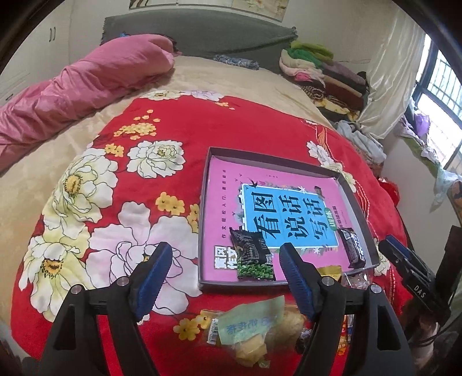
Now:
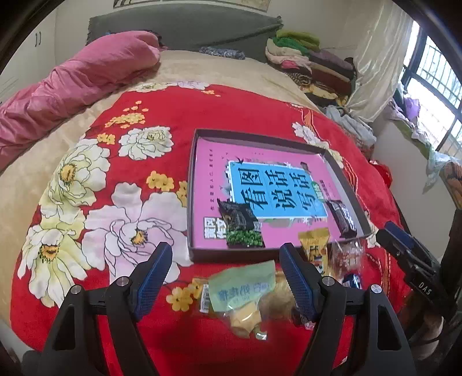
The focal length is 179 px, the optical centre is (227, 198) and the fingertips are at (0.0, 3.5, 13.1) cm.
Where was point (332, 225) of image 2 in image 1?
[342, 255]
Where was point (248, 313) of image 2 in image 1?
[254, 346]
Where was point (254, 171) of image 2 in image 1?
[268, 195]
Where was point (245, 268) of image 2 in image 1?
[254, 302]
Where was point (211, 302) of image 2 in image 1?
[219, 335]
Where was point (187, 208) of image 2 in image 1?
[197, 235]
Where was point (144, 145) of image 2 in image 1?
[154, 161]
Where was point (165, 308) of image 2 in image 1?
[172, 337]
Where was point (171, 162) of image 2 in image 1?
[182, 182]
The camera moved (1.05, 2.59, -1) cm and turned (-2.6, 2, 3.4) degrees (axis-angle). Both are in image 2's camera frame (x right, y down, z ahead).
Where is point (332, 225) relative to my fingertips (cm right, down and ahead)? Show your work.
In image 1: (342, 255)
Lens distortion: too large to triangulate
Estimated depth: about 26.4 cm
Right of the camera: about 17.9 cm
Down from the camera: about 4.7 cm
Offset = (right, down, depth) - fingertips = (17.9, 4.7, 26.4) - (0.0, 3.5, 13.1) = (17.9, 1.2, 13.3) cm
If I closed now, would that point be between the fingertips? no
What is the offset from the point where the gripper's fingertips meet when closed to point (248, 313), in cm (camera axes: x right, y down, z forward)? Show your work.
In image 1: (254, 346)
Lens distortion: too large to triangulate
Estimated depth: about 14.6 cm
Right of the camera: about 2.0 cm
Down from the camera: about 11.2 cm
Offset = (right, down, depth) - fingertips = (2.0, 11.2, 14.6) - (0.0, 3.5, 13.1) = (2.0, 7.7, 1.5) cm
If I closed now, would that point be between the fingertips? no
